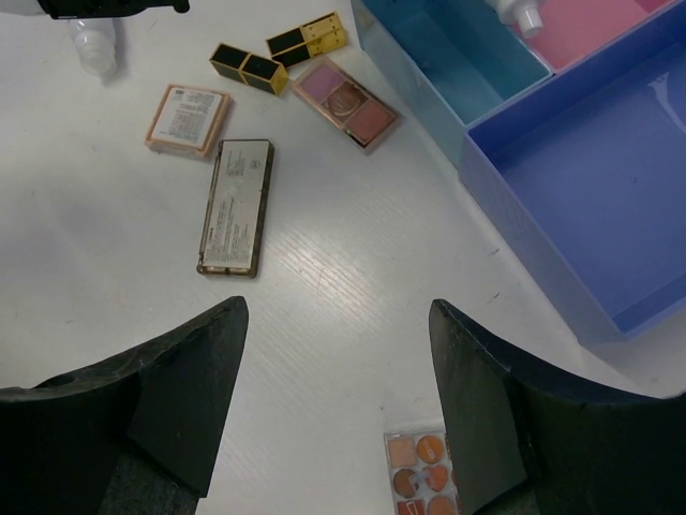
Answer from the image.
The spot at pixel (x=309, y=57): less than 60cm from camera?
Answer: Yes
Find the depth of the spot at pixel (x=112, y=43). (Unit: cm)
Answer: About 44.1cm
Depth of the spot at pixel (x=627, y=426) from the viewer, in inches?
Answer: About 1.8in
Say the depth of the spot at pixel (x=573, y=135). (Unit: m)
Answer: About 0.350m
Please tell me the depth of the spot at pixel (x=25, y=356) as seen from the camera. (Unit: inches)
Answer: About 15.2in
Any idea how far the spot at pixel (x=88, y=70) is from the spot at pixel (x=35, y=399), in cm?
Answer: About 50.4cm
